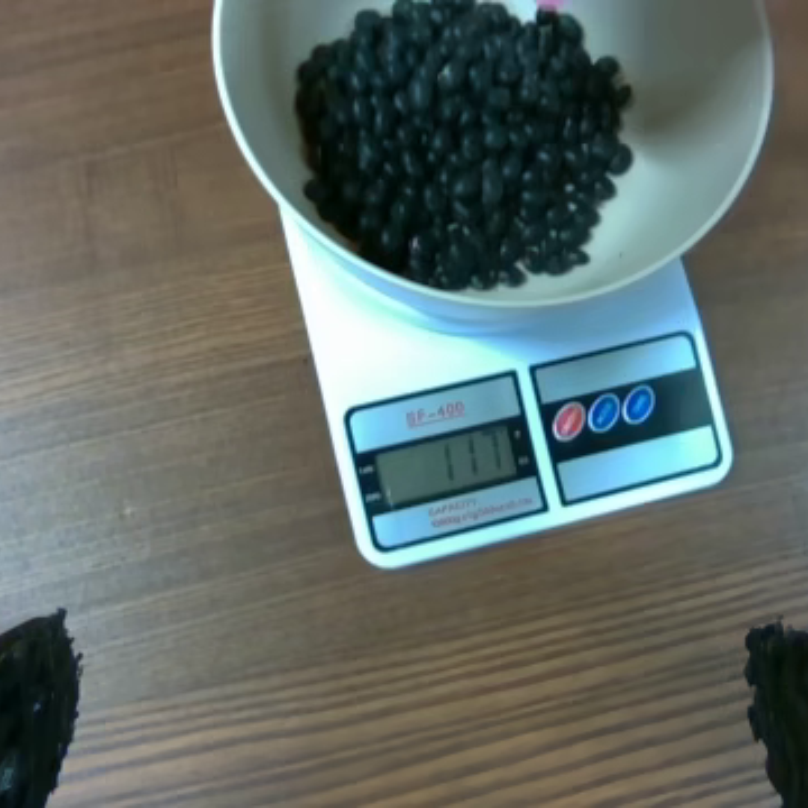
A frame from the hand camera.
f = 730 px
[INFO] jaw tips to the white bowl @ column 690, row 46 forward along the approach axis: 8.3 inches
[INFO] the scale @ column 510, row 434 sideways correction: 1.2 inches right
[INFO] gripper-frame in-plane TCP move to the white bowl: 3.5 inches right and 2.9 inches up
[INFO] jaw tips to the scale forward along the approach axis: 6.9 inches
